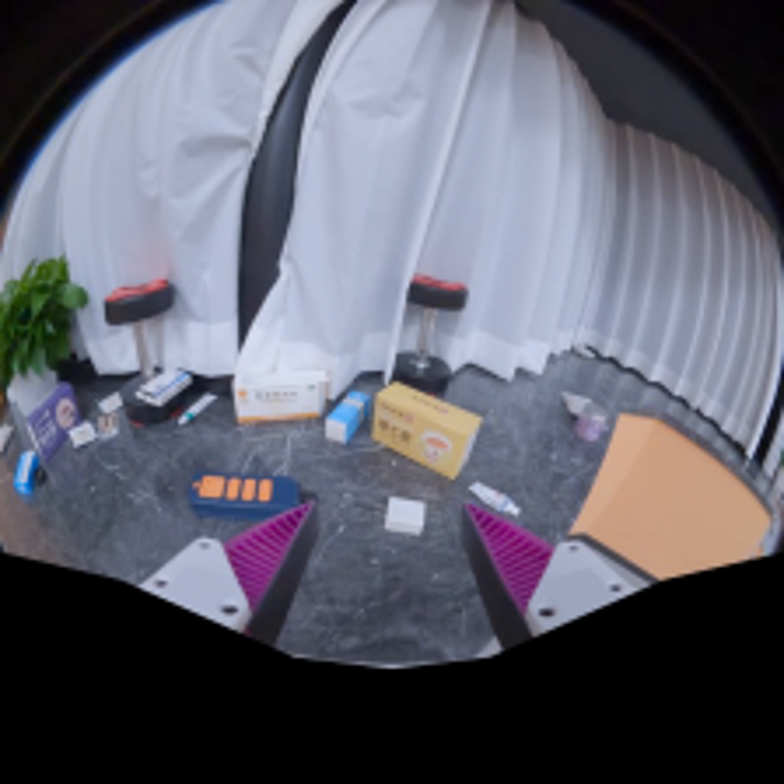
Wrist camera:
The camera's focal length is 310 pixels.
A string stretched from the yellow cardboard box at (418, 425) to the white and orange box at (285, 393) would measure 25.9 centimeters.
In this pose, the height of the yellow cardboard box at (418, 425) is 10.1 centimeters.
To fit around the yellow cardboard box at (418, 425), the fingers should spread 10.3 centimeters.
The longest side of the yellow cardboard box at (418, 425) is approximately 17.9 centimeters.
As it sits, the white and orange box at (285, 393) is 8.0 centimeters tall.
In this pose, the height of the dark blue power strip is 3.5 centimeters.
